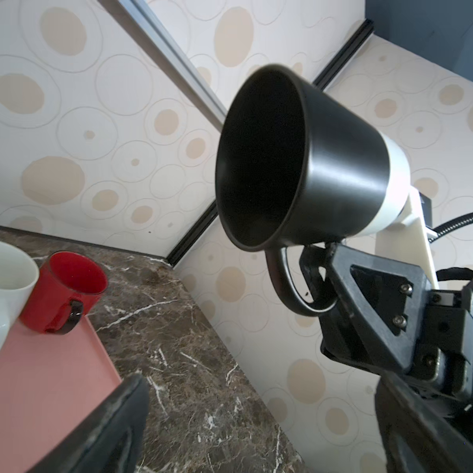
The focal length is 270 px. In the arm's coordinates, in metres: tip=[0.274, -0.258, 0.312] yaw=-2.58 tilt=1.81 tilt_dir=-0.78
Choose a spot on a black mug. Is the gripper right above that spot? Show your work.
Black mug: pixel (313, 174)
Going straight down, the gripper lands: below the picture
Gap right in the picture ≈ -0.032 m
Gap up in the picture ≈ 0.027 m
Picture right, in the arm's axes = (cos(yaw), sin(yaw)) = (cos(-2.58), sin(-2.58)) = (-0.846, -0.533)
Picture up, in the arm's axes = (-sin(yaw), cos(yaw)) = (0.533, -0.846)
Move = gap right * picture right + gap up * picture up = -0.032 * (-0.846, -0.533) + 0.027 * (0.533, -0.846) = (0.041, -0.006) m
New position = tip + move = (0.274, -0.258) + (0.041, -0.006) = (0.315, -0.264) m
Distance to move = sqrt(0.041^2 + (-0.006)^2) = 0.041 m
Lined up (within 0.02 m)? 0.041 >= 0.02, so no
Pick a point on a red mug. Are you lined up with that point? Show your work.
Red mug: pixel (71, 298)
Going straight down, the gripper lands: below the picture
Gap right in the picture ≈ -0.140 m
Gap up in the picture ≈ 0.268 m
Picture right, in the arm's axes = (cos(yaw), sin(yaw)) = (cos(-2.58), sin(-2.58)) = (-0.846, -0.533)
Picture up, in the arm's axes = (-sin(yaw), cos(yaw)) = (0.533, -0.846)
Move = gap right * picture right + gap up * picture up = -0.140 * (-0.846, -0.533) + 0.268 * (0.533, -0.846) = (0.261, -0.152) m
New position = tip + move = (0.274, -0.258) + (0.261, -0.152) = (0.535, -0.410) m
Distance to move = sqrt(0.261^2 + (-0.152)^2) = 0.302 m
Lined up (within 0.02 m)? 0.302 >= 0.02, so no
